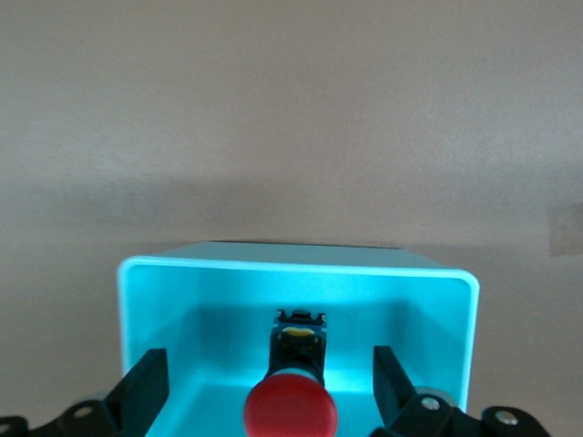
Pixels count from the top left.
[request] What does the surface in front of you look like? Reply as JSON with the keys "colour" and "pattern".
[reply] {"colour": "greyish beige", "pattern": "plain"}
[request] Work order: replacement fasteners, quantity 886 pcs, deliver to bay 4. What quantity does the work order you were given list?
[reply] 886 pcs
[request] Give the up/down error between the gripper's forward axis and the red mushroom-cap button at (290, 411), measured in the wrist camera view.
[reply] Down: 0.7 cm.
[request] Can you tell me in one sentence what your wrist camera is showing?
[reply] A bright blue open container sits on a plain greyish-beige surface, with a black object with a round red cap inside it and black gripper fingers at the bottom edge of the view.
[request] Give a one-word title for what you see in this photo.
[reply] Container
